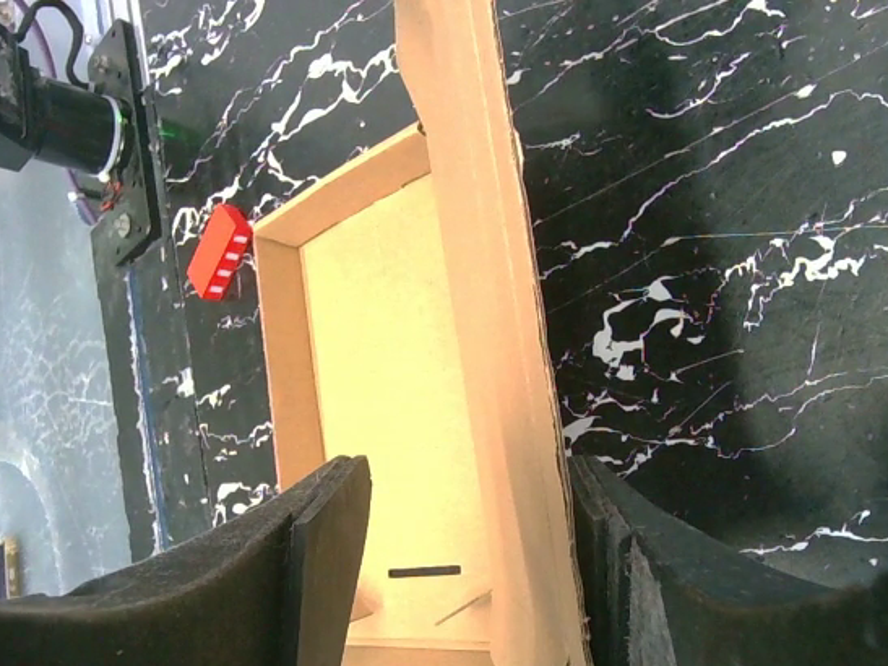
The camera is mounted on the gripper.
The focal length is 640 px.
**To bring the box at pixel (x=408, y=364) to the small red block at pixel (x=224, y=242), is the motion to the right or to the left in the image?**
Left

**Which vertical direction in the frame gets the small red block at pixel (x=224, y=242) over to the box at pixel (x=408, y=364)?**
Down

